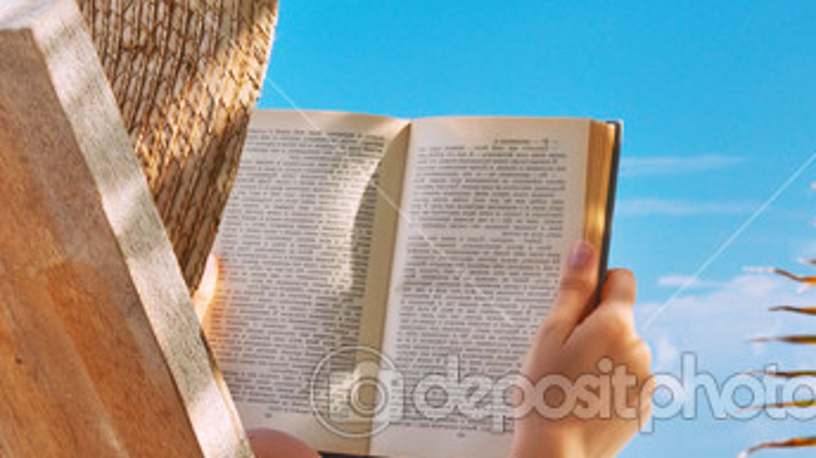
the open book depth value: 5 feet
